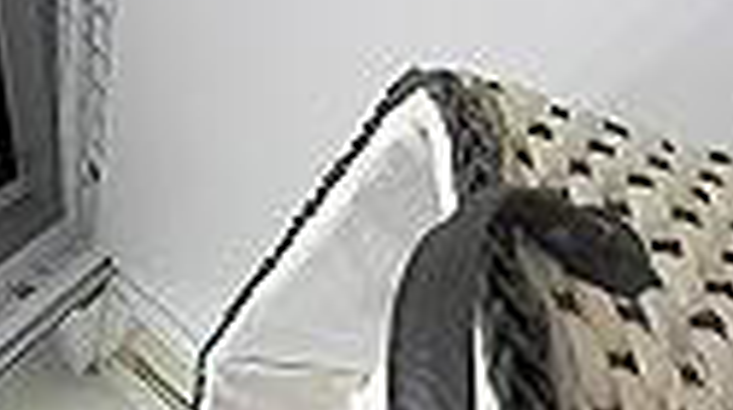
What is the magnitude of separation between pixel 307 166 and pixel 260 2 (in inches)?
9.71

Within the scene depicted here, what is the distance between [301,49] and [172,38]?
270mm

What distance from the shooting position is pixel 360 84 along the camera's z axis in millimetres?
687

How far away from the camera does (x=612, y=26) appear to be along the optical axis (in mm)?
507

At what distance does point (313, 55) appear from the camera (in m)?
0.70

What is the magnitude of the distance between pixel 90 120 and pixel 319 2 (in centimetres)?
71.5

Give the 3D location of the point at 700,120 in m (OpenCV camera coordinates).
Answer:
(0.309, -0.078, 0.509)

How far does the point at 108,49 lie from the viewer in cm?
94.4

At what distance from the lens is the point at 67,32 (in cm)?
96.1

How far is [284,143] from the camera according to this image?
81.5 cm

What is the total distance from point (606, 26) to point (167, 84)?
0.70 meters

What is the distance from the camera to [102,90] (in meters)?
1.03

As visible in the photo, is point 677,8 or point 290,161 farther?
point 290,161

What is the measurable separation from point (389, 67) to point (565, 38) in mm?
205

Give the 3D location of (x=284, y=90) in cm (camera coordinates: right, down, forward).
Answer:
(-12.2, -16.9, 76.0)

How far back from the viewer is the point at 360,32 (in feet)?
2.12

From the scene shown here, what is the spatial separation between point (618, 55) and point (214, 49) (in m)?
0.56

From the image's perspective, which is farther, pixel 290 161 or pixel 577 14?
pixel 290 161

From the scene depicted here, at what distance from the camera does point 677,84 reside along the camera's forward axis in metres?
0.51

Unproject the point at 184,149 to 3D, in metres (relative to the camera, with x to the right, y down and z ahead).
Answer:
(-0.350, -0.107, 0.964)
